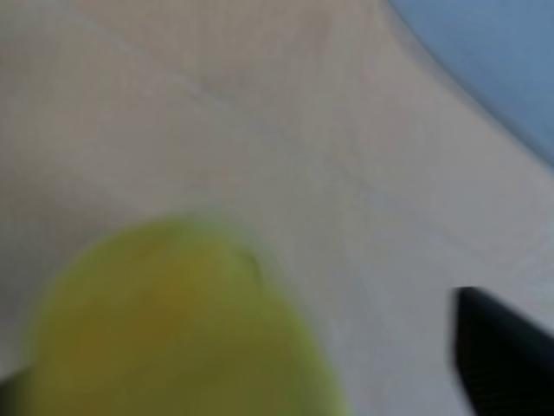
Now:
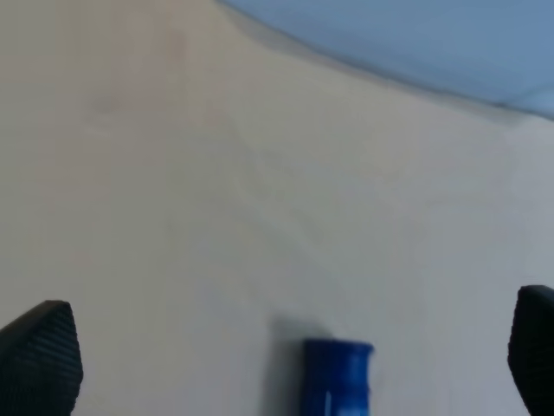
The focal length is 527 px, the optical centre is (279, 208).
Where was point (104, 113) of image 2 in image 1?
[228, 102]
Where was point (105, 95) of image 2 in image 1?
[237, 78]
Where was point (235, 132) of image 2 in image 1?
[370, 174]
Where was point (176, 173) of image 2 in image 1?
[288, 210]
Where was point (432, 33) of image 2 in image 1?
out of view
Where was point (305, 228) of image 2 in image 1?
[410, 322]
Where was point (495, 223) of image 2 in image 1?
out of view
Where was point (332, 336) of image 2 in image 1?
out of view
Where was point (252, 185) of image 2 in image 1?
[368, 249]
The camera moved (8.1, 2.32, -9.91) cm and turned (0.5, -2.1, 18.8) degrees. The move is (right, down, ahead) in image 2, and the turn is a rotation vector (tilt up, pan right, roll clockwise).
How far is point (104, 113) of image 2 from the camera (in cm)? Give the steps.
Match in image 1: (228, 102)
Lens distortion: small
Corrected for the turn = (228, 102) rotated by (-0.5, 2.1, -18.8) degrees = (217, 126)
Parallax in x = 217 - 104 = 113 px
Pixels from centre = 217 - 279 = -62 px
Depth = (focal length × move right - pixels from centre × move ahead) / parallax = (527 × 8.1 - (-62) × (-9.91)) / 113 = (4268.7 - 614.42) / 113 = 3654.28 / 113 = 32.3 cm
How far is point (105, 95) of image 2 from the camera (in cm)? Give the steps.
Match in image 1: (237, 78)
Lens distortion: small
Corrected for the turn = (237, 78) rotated by (-0.5, 2.1, -18.8) degrees = (217, 100)
Parallax in x = 217 - 105 = 112 px
Pixels from centre = 217 - 279 = -62 px
Depth = (focal length × move right - pixels from centre × move ahead) / parallax = (527 × 8.1 - (-62) × (-9.91)) / 112 = (4268.7 - 614.42) / 112 = 3654.28 / 112 = 32.6 cm
